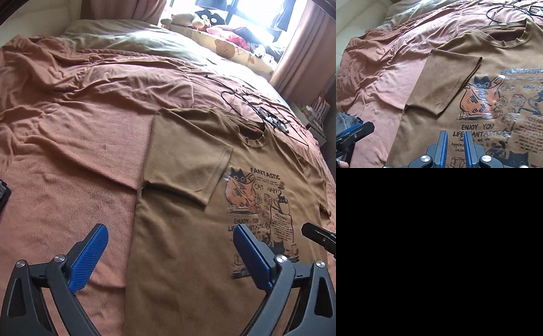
The distance between the lens and point (458, 25) is 41 centimeters.
The distance between the lens and the brown T-shirt at (528, 56) is 21 centimeters.
The distance between the lens and point (439, 15) is 58 centimeters.
The distance between the lens and point (447, 63) is 31 centimeters.
The distance between the lens and point (470, 152) is 8 centimeters.
The distance between the lens and point (470, 62) is 27 centimeters.
From the camera's viewpoint, the closer of point (369, 149) and point (446, 128) is point (446, 128).
The estimated distance from point (470, 62) to the brown T-shirt at (528, 56) is 13 centimeters.
